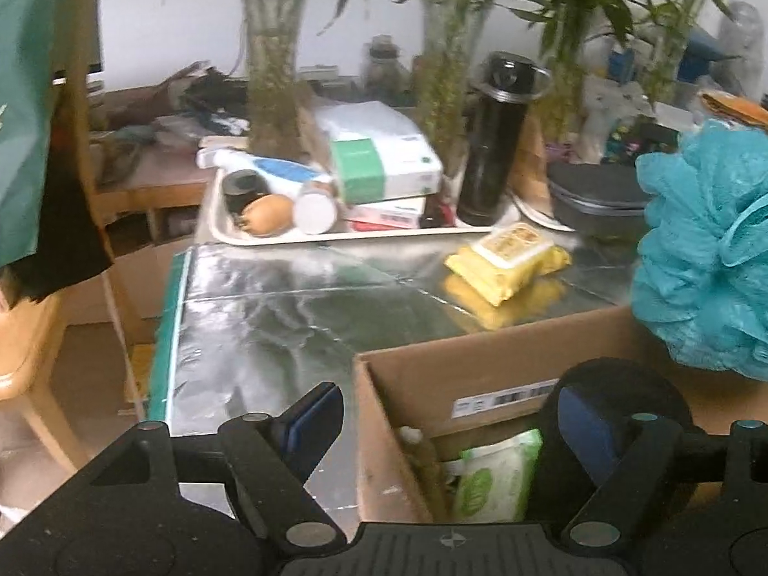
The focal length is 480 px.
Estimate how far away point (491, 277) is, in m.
0.539
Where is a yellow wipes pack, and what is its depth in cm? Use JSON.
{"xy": [508, 256], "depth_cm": 55.5}
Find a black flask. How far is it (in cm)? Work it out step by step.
Location: (495, 143)
Edge pixels: (466, 130), (517, 149)
Span in the image = √((517 - 466)² + (149 - 130)²) = 54 px
True span ≈ 7.1 cm
Distance from the camera = focal length · true span / span in the image = 480 · 7.1 / 54 = 63.1 cm
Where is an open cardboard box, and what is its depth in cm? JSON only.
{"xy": [495, 362], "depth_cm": 29.1}
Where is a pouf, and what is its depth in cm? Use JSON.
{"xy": [740, 249], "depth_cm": 16.9}
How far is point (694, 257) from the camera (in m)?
0.179
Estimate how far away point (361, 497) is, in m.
0.321
